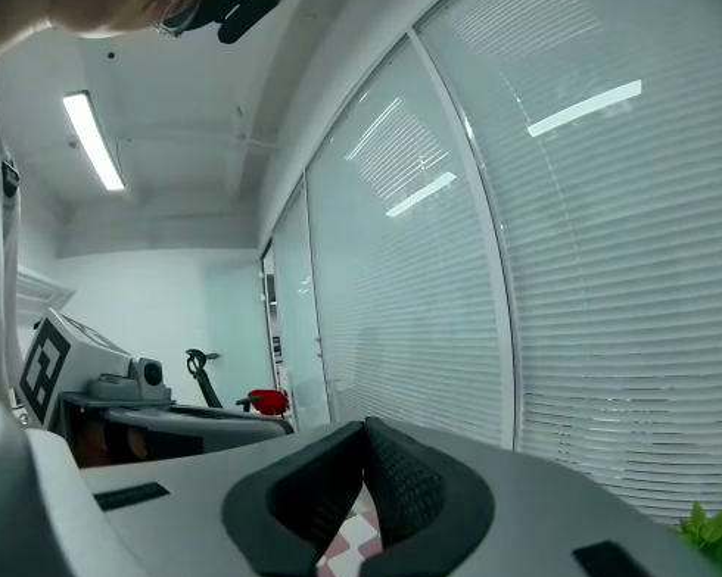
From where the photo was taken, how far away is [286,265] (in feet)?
6.14

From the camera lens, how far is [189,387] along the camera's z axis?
220.1 centimetres

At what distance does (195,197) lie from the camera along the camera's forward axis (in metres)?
2.65

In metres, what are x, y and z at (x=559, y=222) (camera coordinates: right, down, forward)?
(0.404, -0.143, 0.359)

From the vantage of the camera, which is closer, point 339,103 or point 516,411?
point 516,411

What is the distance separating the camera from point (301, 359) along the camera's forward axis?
1611 mm

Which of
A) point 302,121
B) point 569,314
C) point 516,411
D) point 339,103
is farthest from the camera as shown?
point 302,121

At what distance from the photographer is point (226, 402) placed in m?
2.37

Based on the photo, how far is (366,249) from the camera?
0.92 m

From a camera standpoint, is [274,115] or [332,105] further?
[274,115]

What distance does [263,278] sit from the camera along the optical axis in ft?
9.76

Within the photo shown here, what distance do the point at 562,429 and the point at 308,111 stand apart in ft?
6.99

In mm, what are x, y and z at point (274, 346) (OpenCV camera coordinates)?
(-1181, 781, 2866)

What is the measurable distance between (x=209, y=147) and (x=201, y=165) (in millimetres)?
338

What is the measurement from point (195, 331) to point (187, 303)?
36.5 centimetres

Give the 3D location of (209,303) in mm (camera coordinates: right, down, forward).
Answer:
(-1934, 170, 2550)

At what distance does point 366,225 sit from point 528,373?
763 mm

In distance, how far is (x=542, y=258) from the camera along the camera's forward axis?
15.42 inches

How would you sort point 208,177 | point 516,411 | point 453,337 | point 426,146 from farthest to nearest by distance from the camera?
1. point 208,177
2. point 426,146
3. point 453,337
4. point 516,411

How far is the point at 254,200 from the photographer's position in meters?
3.09

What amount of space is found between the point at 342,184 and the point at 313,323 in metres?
0.83

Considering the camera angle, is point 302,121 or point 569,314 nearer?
point 569,314

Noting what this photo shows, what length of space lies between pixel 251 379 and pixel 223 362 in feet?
1.37
